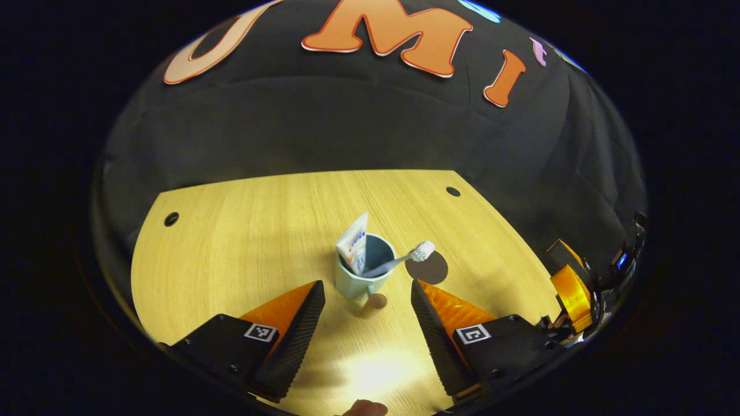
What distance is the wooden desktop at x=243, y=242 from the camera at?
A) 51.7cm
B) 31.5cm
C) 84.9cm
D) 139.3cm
B
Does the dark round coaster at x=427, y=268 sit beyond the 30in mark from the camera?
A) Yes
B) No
B
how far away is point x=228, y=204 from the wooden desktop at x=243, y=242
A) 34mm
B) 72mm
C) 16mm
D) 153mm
D
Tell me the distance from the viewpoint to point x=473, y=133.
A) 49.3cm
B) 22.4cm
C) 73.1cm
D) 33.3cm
A
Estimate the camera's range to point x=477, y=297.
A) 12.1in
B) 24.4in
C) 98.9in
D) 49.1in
A
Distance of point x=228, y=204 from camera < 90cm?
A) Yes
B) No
A
